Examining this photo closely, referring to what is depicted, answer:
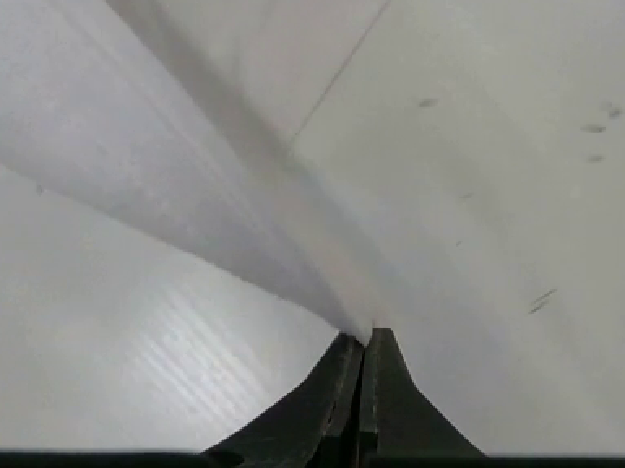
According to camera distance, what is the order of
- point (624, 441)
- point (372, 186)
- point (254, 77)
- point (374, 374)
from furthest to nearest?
point (624, 441), point (372, 186), point (254, 77), point (374, 374)

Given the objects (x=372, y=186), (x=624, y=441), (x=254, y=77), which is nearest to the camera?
(x=254, y=77)

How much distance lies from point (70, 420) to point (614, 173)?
281 millimetres

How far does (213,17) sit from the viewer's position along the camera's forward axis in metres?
0.25

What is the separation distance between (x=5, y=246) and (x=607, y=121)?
0.27 meters

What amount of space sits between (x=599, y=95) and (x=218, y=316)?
19.9 centimetres

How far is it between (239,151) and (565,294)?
17.4 cm

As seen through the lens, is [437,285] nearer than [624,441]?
Yes

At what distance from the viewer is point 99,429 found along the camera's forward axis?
31.1 centimetres

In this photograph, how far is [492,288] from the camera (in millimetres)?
304

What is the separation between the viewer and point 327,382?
0.343ft

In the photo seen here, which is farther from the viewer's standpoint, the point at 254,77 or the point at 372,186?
the point at 372,186

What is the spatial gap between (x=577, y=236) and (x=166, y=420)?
218 millimetres

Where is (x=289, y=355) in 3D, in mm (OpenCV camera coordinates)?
(-10, 58, 306)

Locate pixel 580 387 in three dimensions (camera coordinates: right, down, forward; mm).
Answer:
(146, 84, 329)

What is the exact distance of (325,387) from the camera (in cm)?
10.3

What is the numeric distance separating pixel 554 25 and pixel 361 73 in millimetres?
86

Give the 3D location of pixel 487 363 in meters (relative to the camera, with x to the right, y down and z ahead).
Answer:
(0.090, 0.067, 0.319)

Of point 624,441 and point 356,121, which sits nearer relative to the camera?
point 356,121

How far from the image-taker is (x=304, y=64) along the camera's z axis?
0.854 ft

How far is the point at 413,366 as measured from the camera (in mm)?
315

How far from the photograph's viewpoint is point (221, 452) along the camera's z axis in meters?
0.08

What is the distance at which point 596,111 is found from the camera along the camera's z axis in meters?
0.28
